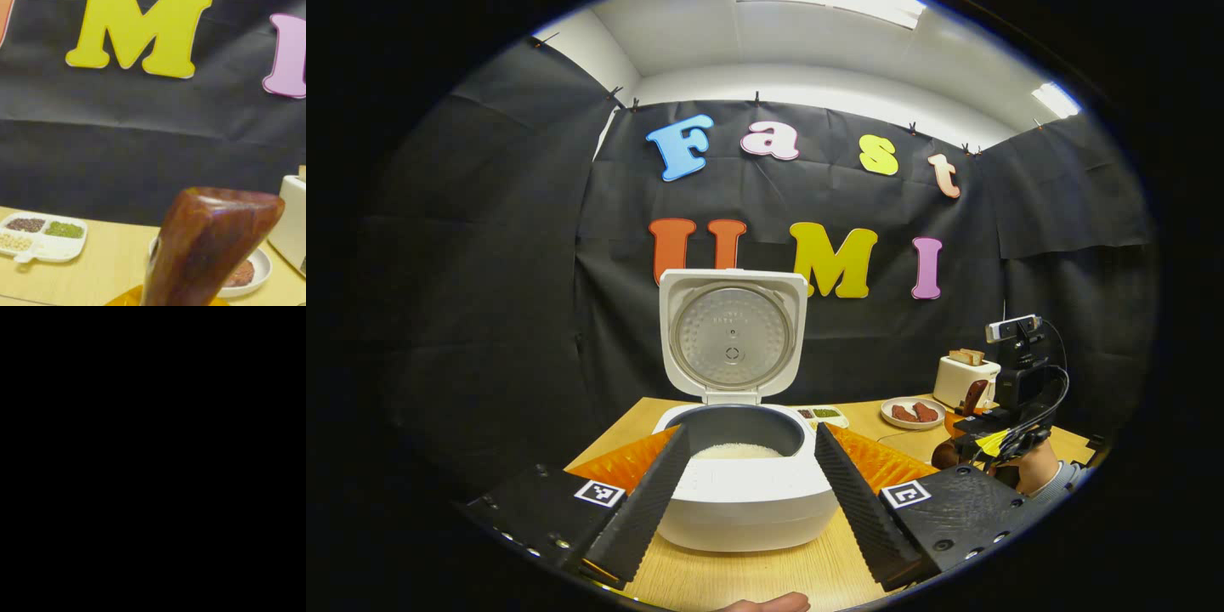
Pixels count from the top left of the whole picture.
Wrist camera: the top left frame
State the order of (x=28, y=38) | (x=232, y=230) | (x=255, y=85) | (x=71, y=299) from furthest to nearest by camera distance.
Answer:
(x=255, y=85)
(x=28, y=38)
(x=71, y=299)
(x=232, y=230)

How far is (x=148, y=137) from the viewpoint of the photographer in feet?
2.49

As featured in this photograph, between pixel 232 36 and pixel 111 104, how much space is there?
398 mm

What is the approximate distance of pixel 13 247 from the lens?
0.39m

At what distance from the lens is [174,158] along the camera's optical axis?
30.51 inches

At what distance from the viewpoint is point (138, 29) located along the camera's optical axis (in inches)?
27.47

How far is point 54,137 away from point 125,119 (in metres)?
0.19

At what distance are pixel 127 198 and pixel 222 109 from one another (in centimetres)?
38.0

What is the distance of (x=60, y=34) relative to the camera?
665mm

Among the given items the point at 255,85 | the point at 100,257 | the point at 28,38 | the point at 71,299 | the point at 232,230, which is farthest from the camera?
the point at 255,85

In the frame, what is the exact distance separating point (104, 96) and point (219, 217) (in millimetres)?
700

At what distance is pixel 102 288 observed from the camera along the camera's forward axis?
0.34 metres

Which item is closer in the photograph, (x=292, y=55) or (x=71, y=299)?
(x=71, y=299)

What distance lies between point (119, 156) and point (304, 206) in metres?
0.48

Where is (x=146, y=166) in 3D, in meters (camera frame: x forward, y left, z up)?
(0.773, 0.018, -0.042)

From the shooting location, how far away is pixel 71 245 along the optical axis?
433 mm

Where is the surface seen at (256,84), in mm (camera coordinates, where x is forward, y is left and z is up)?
(751, -285, 223)

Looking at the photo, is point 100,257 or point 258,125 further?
point 258,125

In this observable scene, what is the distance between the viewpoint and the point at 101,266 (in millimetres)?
406

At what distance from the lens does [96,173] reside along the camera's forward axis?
2.508 ft

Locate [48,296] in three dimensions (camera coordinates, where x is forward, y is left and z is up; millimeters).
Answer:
(304, 135, -201)

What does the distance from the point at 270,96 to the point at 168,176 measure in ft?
1.27

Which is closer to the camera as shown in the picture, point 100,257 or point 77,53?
point 100,257
